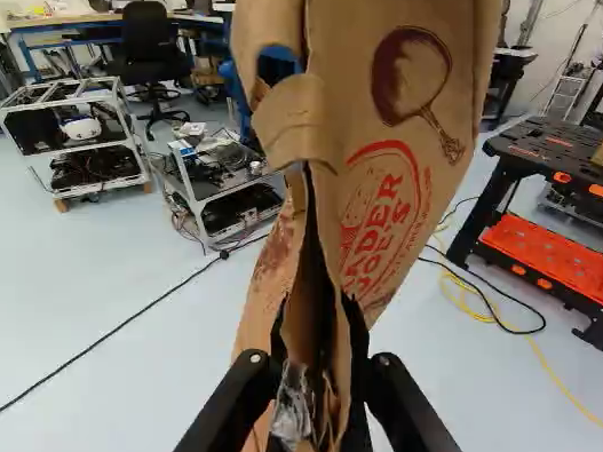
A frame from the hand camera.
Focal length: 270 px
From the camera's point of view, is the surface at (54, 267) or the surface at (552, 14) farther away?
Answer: the surface at (552, 14)
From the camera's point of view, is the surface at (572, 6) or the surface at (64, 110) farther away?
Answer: the surface at (572, 6)
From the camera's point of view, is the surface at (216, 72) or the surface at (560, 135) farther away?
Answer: the surface at (216, 72)
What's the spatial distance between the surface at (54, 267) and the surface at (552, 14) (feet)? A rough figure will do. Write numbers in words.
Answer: nineteen feet
